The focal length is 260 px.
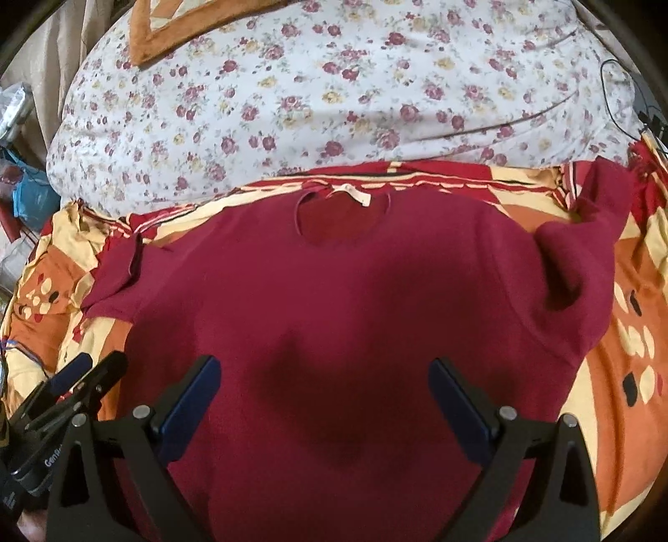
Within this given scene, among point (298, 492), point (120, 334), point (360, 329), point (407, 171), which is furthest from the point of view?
point (407, 171)

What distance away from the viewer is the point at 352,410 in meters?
0.14

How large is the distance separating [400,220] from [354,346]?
130mm

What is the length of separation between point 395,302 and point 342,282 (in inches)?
1.77

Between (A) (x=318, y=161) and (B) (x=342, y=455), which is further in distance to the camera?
(A) (x=318, y=161)

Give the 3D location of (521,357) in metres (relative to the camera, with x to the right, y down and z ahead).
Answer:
(0.133, 0.049, 0.129)

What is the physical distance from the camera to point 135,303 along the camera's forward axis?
23.5 cm

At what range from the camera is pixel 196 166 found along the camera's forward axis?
0.35 meters

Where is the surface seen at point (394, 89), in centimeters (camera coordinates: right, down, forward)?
(9.5, -26.1, 25.7)

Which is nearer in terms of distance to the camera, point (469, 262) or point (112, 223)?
point (469, 262)

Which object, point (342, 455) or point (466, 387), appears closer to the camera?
point (466, 387)

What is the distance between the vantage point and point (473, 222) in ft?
0.67

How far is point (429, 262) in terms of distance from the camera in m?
0.19

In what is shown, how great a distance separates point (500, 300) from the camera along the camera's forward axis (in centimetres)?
15.6

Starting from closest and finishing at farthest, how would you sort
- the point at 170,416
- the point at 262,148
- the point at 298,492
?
the point at 170,416 → the point at 298,492 → the point at 262,148

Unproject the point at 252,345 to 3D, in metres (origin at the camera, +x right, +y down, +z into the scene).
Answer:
(-0.053, 0.046, 0.182)

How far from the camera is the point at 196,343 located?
0.631ft

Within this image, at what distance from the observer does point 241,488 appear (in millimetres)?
121

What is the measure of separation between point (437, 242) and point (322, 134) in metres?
0.22

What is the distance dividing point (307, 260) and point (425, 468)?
0.18m

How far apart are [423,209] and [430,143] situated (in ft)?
0.46

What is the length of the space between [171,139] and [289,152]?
227 mm

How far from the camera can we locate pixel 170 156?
0.35 meters
